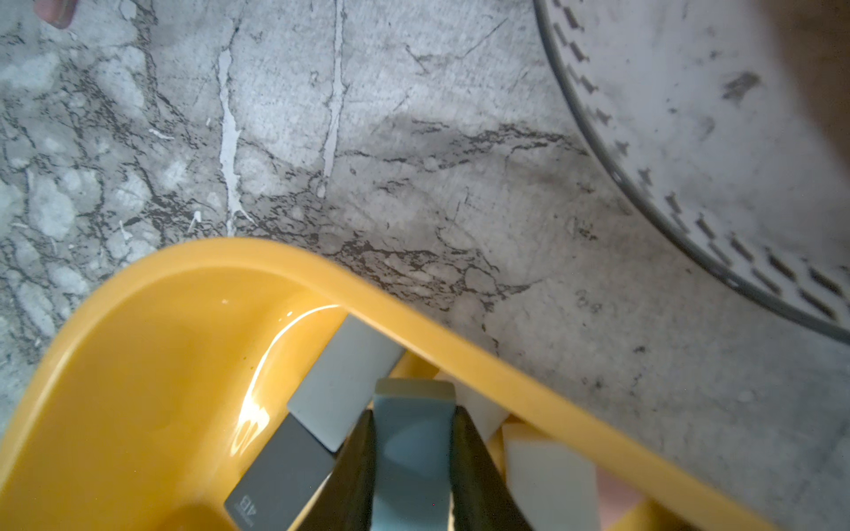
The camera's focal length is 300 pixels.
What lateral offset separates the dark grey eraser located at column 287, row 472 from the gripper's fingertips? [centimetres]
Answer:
Left 4.8 cm.
